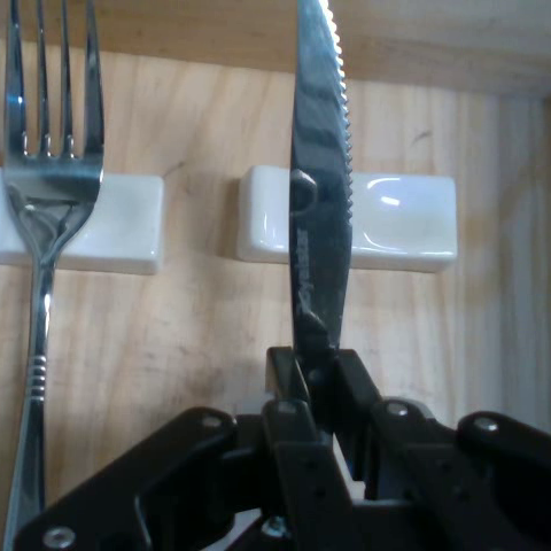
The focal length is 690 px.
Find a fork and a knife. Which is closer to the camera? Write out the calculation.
Fork: pixel (53, 188), depth ~ 22.4 cm
Knife: pixel (320, 234), depth ~ 16.9 cm
Compare the depths: 16.9 < 22.4
Closer: knife
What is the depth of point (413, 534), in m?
0.104
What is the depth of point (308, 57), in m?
0.156
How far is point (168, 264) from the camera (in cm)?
24.8
